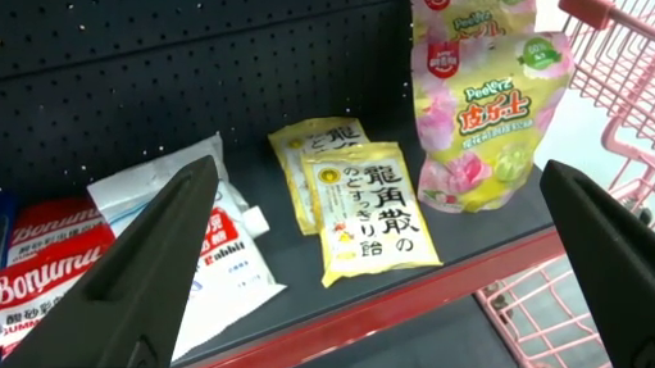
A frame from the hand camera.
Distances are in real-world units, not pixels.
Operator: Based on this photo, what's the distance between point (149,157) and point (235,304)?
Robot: The segment joining point (149,157) and point (235,304) has a length of 25.9 cm.
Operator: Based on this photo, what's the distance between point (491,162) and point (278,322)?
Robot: The segment joining point (491,162) and point (278,322) has a length of 28.9 cm.
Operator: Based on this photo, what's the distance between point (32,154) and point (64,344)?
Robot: The segment joining point (32,154) and point (64,344) has a length of 54.2 cm.
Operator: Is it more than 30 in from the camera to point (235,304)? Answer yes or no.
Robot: No.
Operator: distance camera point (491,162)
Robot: From where the picture was taken, point (491,162) is about 46.8 cm away.
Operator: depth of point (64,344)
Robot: Point (64,344) is at a depth of 7.1 cm.
